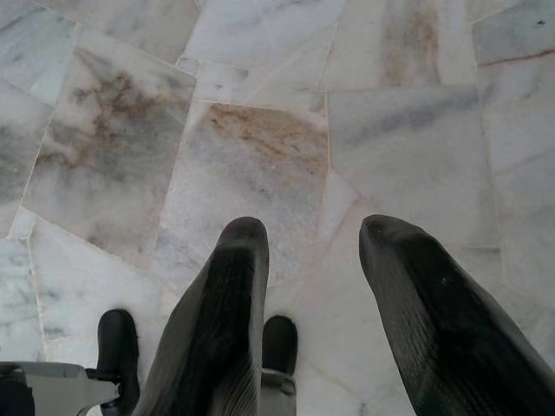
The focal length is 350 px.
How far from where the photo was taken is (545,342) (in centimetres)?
63.3

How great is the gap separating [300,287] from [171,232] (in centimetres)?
28.3

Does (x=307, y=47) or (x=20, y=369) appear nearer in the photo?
(x=20, y=369)

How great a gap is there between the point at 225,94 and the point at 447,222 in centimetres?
53.2

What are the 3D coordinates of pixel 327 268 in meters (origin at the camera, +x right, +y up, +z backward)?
(0.096, -0.119, -0.678)

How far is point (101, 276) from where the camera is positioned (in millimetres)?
709

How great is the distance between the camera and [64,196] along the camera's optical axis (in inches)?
29.44

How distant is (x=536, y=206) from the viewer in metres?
0.679

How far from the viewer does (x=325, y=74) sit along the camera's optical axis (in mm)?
758

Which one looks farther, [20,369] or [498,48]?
[498,48]

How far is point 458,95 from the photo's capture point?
0.731 meters

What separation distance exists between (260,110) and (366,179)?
26.9 centimetres

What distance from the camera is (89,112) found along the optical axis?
78.2cm

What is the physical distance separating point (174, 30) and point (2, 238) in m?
0.593

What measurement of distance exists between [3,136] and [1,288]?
33.8 cm

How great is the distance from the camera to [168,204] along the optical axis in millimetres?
726

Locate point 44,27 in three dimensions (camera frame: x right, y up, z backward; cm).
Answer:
(-56.3, 43.5, -84.0)

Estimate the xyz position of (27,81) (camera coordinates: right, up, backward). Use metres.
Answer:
(-0.585, 0.293, -0.813)

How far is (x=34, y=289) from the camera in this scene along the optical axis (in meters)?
0.716

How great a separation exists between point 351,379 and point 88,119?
77.2cm
